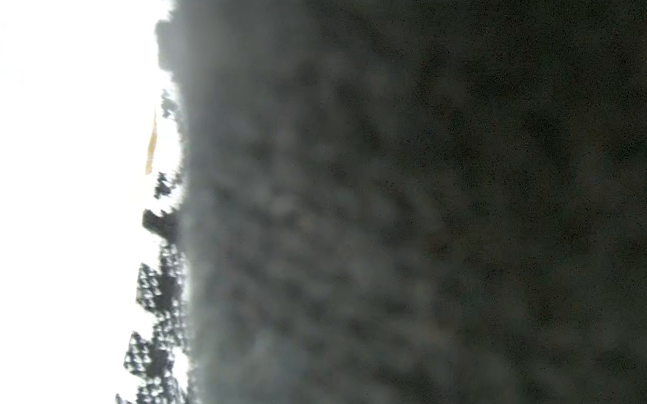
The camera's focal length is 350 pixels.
Input: Looking at this photo, what's the depth of the point at (70, 82)? Report lengths in inches. Answer in a sentence.
Output: The estimated depth of the point at (70, 82) from the camera is 12.7 inches.
Input: The point at (85, 288) and the point at (4, 175): which one is nearer to the camera? Answer in a sentence.
Output: Between the point at (85, 288) and the point at (4, 175), the one more in the foreground is the point at (85, 288).
Input: What's the z-distance of the point at (83, 165) from the camera? Report lengths in inches. Answer in a sentence.
Output: The distance from the camera to the point at (83, 165) comes out to 12.5 inches.
Input: Find the distance between the point at (47, 397) and the camera. Report lengths in inches. Answer in a sentence.
Output: From the lens, the point at (47, 397) is about 15.8 inches away.
Input: Compute the depth of the point at (57, 316) in camera coordinates. Report lengths in inches. Answer in a sentence.
Output: The distance from the camera to the point at (57, 316) is 14.6 inches.
